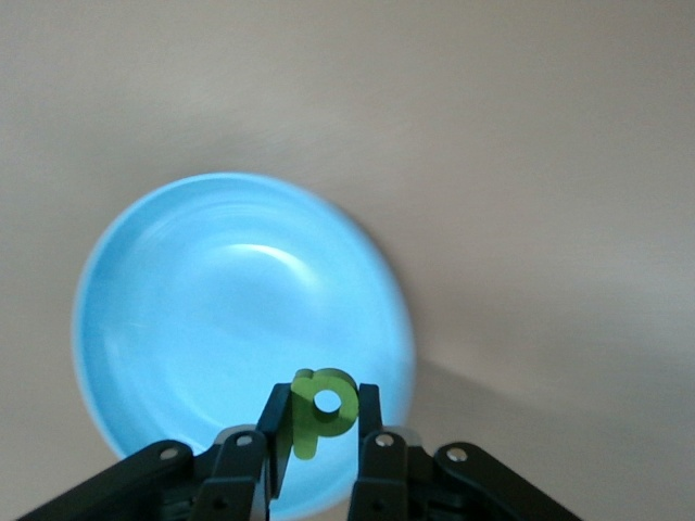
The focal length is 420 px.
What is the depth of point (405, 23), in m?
0.228
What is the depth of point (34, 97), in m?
0.273
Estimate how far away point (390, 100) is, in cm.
23.3
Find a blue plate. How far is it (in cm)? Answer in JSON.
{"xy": [230, 282], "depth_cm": 25.3}
